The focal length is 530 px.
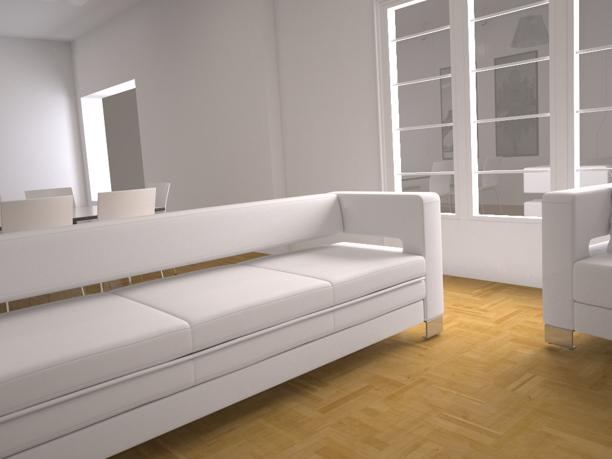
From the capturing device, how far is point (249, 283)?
247 cm

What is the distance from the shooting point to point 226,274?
2.72m

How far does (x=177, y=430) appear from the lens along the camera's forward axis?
2208mm

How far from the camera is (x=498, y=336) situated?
3.07 metres

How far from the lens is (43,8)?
7.77m

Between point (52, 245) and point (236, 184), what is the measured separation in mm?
4298

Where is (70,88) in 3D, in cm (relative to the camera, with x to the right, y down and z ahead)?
(-444, -245, 997)

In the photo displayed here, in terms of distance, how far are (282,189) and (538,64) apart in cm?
306

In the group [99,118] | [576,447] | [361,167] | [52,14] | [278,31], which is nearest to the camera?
[576,447]

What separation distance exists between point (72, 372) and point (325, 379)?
4.25ft

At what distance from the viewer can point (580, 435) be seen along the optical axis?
1987 mm

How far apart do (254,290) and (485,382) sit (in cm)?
116

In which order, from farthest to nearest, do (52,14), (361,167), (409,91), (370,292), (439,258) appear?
(52,14)
(361,167)
(409,91)
(439,258)
(370,292)

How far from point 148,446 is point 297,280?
36.7 inches

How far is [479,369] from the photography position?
263cm

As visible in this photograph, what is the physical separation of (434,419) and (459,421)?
99 mm

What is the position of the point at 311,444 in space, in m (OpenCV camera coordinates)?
(0.02, 0.87, 2.04)

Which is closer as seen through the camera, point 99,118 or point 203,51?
point 203,51

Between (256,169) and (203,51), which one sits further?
(203,51)

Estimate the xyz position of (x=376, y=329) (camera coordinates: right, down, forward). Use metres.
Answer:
(0.36, 0.57, 2.73)

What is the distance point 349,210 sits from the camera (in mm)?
3363

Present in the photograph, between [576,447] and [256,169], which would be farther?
[256,169]

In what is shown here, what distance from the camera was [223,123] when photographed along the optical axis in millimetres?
6555
